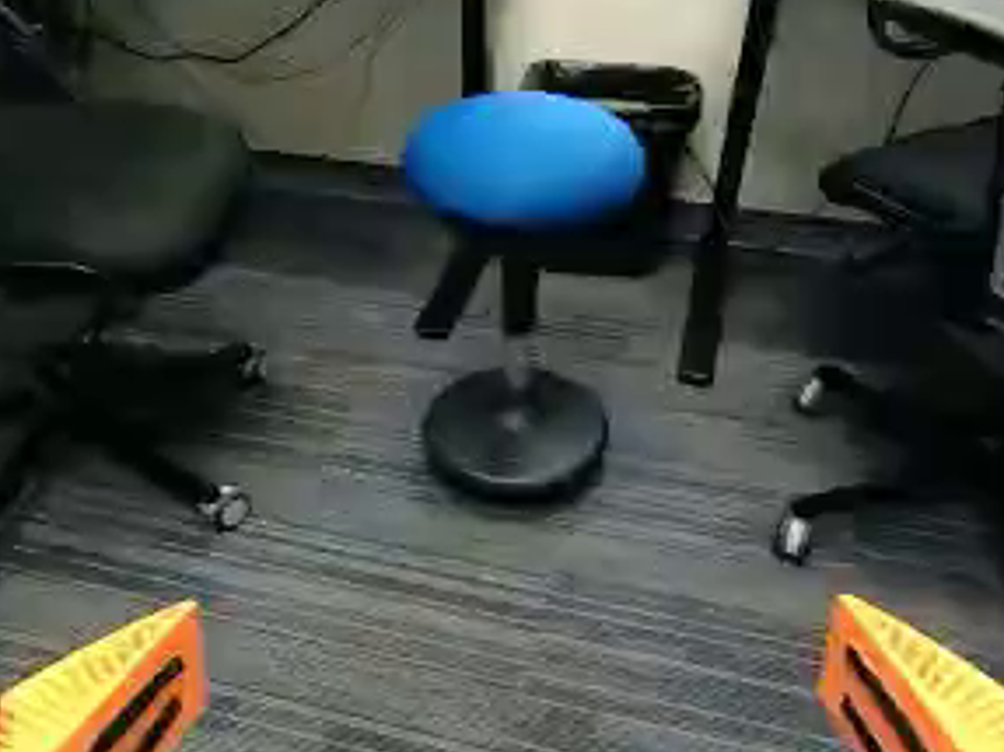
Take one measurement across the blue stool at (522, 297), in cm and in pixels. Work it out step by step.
Physical size ~ 59.9 cm
Endpoints: (522, 92), (522, 498)
Apparent size = 498 - 92 = 406 px
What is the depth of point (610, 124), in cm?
109.0
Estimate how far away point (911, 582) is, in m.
1.270
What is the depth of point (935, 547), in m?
1.324
